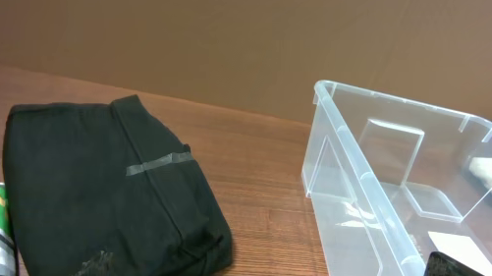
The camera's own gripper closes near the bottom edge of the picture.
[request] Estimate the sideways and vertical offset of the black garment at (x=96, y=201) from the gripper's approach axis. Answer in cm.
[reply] Go 15.4 centimetres left and 8.7 centimetres down.
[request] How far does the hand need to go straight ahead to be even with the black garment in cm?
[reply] Approximately 16.1 centimetres.
